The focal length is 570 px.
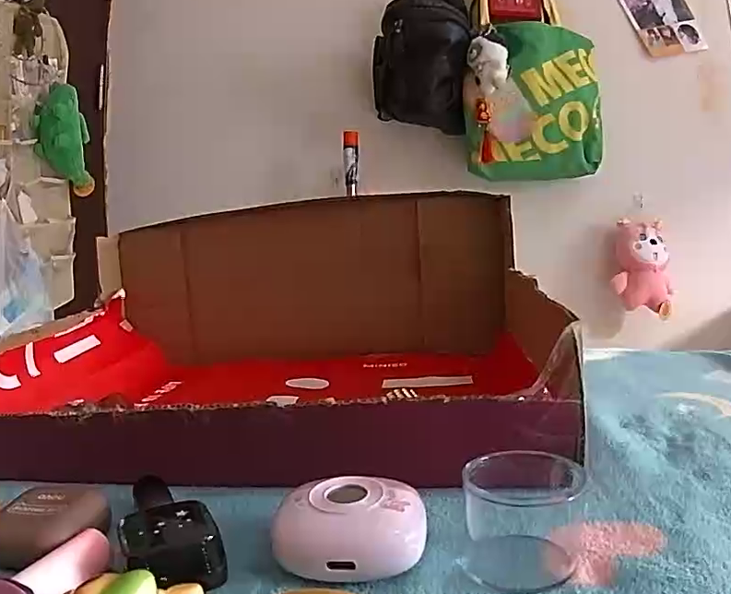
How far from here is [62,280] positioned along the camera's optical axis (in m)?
1.227

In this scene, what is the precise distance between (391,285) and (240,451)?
0.268 m

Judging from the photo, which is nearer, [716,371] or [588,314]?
[716,371]

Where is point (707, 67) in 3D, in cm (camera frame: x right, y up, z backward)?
(90.3, 70.4, -128.0)

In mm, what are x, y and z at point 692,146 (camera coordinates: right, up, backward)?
(847, 457, -1305)

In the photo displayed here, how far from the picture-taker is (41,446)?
24.4cm

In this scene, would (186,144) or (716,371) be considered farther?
(186,144)

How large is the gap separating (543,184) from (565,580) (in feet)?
4.336

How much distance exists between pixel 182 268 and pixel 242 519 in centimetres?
33.7

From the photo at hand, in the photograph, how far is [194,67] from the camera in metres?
1.430

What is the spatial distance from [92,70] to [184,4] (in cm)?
31.0

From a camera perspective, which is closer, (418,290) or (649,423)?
(649,423)

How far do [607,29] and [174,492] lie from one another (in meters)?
1.528

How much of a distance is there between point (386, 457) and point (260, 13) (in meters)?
1.485

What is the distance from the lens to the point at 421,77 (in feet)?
3.941

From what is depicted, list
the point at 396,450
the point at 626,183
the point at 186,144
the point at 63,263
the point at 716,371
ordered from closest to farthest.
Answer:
the point at 396,450 < the point at 716,371 < the point at 63,263 < the point at 626,183 < the point at 186,144

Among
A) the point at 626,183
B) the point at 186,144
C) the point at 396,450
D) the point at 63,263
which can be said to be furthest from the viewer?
the point at 186,144

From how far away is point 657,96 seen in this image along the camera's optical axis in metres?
1.305

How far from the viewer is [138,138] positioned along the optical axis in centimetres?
146.7

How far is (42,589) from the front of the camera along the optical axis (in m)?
0.138

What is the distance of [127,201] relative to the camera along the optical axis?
1488 millimetres

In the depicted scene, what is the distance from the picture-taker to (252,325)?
0.497 metres

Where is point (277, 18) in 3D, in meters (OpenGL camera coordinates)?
(-0.243, 0.769, -1.396)
